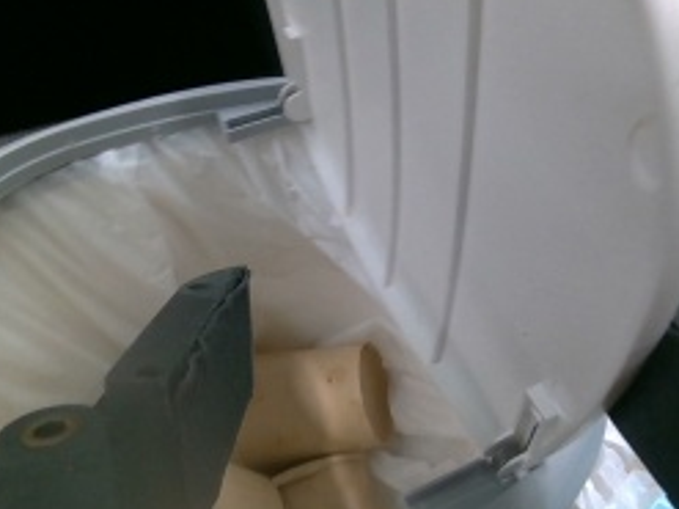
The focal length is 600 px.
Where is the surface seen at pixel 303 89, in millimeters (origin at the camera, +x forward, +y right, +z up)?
(218, -13, 59)

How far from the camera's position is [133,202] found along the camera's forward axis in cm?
23.5

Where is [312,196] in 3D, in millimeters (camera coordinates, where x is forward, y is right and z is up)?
(237, -10, 23)

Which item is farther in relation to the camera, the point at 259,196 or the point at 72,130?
the point at 259,196

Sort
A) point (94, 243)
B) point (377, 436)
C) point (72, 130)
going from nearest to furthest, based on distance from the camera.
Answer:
point (72, 130) < point (94, 243) < point (377, 436)

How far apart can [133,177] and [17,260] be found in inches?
2.02

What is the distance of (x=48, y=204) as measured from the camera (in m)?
0.222

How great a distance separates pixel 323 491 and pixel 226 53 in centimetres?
120.8

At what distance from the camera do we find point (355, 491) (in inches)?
11.86

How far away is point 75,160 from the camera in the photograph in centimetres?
21.8

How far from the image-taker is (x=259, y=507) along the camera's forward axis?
10.82 inches

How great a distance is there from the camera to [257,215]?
0.252m

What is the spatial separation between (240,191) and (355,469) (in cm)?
15.9

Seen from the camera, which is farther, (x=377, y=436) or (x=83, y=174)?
(x=377, y=436)

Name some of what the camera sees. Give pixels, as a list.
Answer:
- lid (504, 149)

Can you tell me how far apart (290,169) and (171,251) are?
0.068 m

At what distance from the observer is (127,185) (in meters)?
0.230

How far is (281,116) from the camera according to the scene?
22.4cm
